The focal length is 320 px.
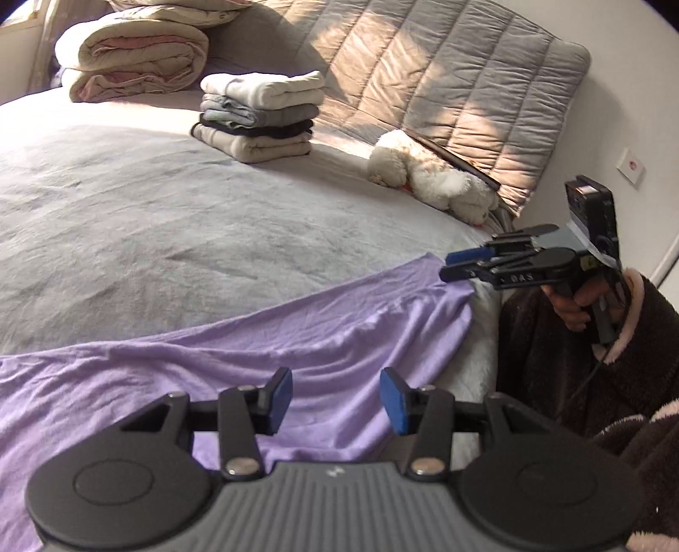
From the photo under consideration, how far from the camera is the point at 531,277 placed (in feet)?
0.82

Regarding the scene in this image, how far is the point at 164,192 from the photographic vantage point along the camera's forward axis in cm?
34.3

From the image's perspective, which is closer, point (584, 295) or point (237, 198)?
point (584, 295)

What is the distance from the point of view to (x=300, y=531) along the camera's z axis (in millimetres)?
39

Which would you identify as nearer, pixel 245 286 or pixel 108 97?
pixel 245 286

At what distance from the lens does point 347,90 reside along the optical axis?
791 mm

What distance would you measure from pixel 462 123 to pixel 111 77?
1057 mm

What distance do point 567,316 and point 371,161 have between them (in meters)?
0.50

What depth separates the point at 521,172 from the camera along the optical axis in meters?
0.69

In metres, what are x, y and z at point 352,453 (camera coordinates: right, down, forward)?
(0.011, 0.095, 0.179)

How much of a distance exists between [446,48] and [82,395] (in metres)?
1.03

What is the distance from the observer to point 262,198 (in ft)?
1.34

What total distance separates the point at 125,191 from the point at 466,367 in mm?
442

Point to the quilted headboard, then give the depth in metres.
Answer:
(446,77), 0.673 metres

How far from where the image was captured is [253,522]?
0.04 metres

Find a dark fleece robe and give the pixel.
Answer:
(590, 361)

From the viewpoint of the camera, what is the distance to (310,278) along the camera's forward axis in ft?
1.02

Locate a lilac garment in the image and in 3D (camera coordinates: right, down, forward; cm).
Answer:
(238,361), at (-6.7, 4.3, 21.0)

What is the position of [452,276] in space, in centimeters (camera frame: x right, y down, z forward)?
(12.9, -2.4, 33.2)
